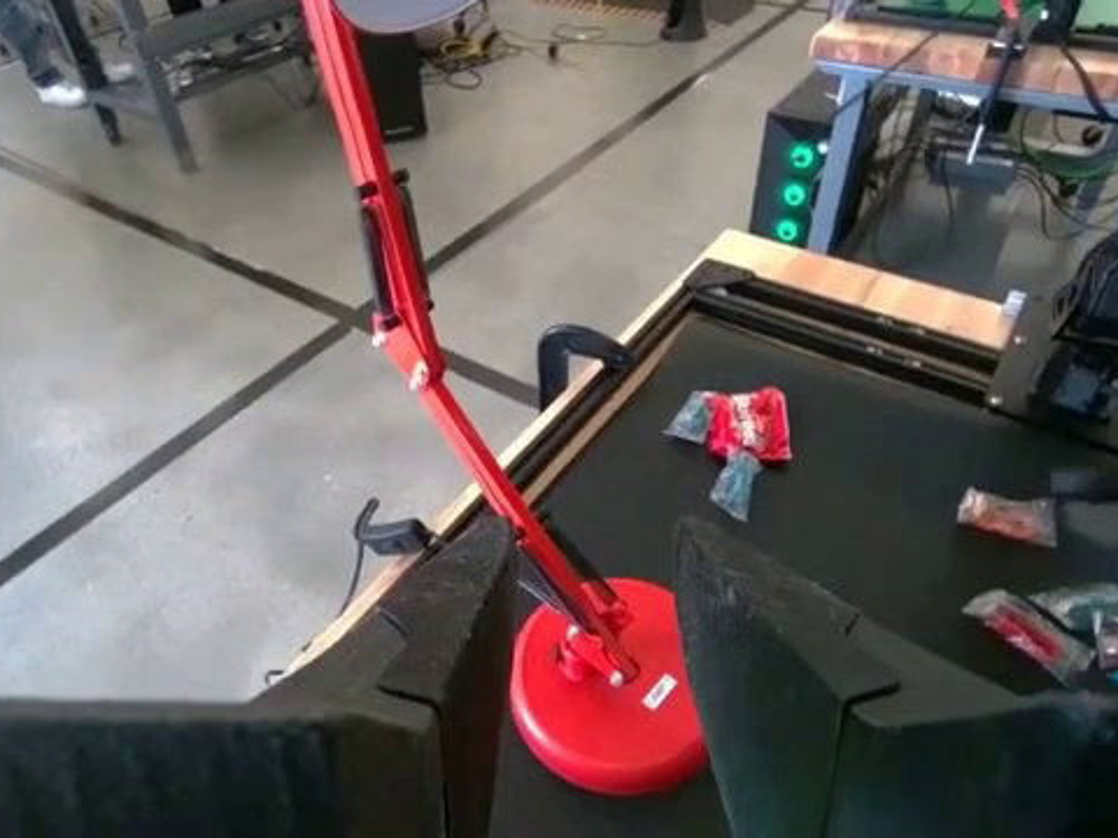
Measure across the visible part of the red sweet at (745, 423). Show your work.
Real size ≈ 6.8 cm
Endpoints: (711, 423), (788, 423)
Size in the image = 788 - 711 = 77 px
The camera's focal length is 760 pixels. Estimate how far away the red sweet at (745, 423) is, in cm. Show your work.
Depth = focal length · real size / size in the image = 760 · 6.8 / 77 = 67.1 cm
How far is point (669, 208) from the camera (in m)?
2.807
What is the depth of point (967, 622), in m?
0.541
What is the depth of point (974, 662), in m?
0.518
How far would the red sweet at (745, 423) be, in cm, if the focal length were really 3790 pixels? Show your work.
Depth = focal length · real size / size in the image = 3790 · 6.8 / 77 = 334.7 cm
